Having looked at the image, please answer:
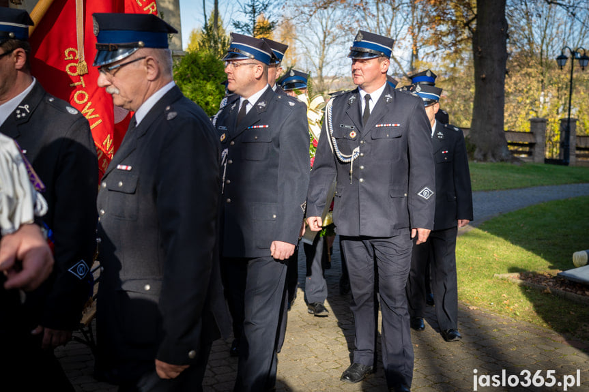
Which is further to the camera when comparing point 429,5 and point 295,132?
point 429,5

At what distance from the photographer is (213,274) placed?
251 cm

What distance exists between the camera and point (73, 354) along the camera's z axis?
4945mm

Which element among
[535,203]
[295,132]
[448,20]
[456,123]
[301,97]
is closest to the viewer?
[295,132]

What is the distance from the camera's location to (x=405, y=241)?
445 cm

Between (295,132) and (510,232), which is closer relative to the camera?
(295,132)

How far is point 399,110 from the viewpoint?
4.47 m

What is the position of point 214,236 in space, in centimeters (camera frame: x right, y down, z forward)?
(-33, 16, 233)

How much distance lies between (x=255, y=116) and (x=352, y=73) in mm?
1073

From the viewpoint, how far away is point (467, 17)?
93.6 ft

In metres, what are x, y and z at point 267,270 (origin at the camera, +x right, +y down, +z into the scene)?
(-0.19, 0.53, 3.99)

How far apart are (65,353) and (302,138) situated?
2.86m

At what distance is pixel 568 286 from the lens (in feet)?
23.0

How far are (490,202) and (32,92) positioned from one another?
14.9m

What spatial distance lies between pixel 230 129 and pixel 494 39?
2370cm

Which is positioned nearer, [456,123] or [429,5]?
[429,5]

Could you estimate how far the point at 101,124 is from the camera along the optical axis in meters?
4.52

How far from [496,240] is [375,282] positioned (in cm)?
649

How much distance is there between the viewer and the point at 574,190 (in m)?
19.0

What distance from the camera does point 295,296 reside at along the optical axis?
637cm

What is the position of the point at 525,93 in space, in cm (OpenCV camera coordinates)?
(1673, -740, 4122)

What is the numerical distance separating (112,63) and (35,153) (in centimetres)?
74

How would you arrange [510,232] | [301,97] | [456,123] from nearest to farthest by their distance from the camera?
[301,97], [510,232], [456,123]
